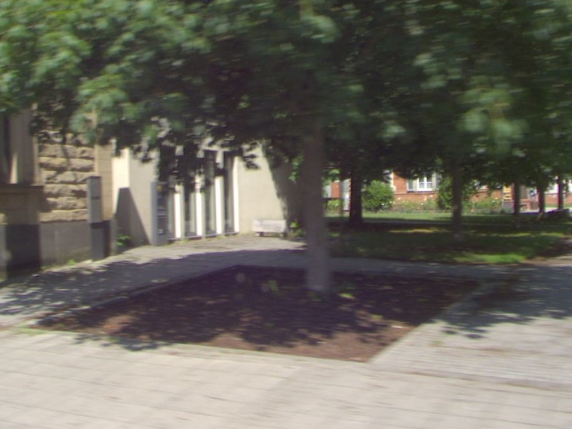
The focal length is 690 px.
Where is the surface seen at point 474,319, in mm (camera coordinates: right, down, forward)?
(2020, 1095, 7693)

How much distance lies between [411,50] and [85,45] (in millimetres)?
2870

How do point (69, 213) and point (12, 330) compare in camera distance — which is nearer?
point (12, 330)

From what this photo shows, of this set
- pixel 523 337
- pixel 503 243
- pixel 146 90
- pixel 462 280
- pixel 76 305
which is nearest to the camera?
pixel 146 90

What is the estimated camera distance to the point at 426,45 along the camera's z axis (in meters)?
6.50

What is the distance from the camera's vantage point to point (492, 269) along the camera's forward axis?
498 inches

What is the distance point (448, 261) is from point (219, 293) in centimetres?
561

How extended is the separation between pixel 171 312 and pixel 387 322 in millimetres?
2597

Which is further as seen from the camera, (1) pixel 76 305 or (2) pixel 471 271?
(2) pixel 471 271

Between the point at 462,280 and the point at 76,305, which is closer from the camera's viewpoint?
the point at 76,305

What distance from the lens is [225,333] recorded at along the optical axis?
7.14 meters

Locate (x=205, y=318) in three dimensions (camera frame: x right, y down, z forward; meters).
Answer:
(-0.95, 1.17, 7.99)

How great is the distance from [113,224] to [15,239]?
2.54 m

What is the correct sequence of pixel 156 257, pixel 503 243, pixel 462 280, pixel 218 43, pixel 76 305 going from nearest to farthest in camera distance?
pixel 218 43 < pixel 76 305 < pixel 462 280 < pixel 156 257 < pixel 503 243

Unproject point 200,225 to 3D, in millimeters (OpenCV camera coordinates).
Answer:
(-2336, 269, 18504)

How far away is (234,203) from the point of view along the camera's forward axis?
20.3m

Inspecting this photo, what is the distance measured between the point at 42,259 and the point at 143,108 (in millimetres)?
6901

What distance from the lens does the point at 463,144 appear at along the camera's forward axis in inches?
255

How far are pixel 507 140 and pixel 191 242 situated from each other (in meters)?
13.2

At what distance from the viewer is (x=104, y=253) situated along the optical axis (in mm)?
13478

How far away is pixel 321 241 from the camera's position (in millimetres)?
8511

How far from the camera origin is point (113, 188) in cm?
1379

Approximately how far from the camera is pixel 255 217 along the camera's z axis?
21.3m
